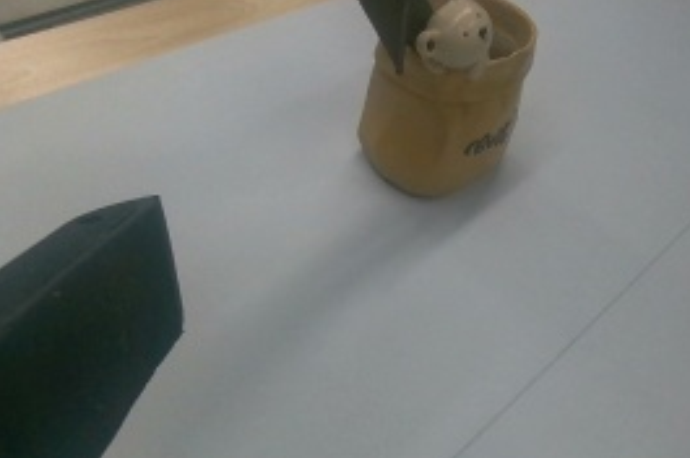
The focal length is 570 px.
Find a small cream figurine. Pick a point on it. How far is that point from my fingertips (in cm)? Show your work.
Where the fingertips would meet: at (446, 243), depth ≈ 10.8 cm
Small cream figurine: at (454, 40), depth ≈ 22.5 cm
Ahead = object depth − fingertip depth = 22.5 − 10.8 = 11.7 cm
Right of the fingertips ≈ 0.8 cm
Down from the fingertips ≈ -8.6 cm
Distance = √(ahead² + right² + down²) = √(11.7² + 0.8² + (-8.6)²) = 14.5 cm
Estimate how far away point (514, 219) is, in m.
0.300
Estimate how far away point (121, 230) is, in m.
0.072
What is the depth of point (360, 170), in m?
0.309
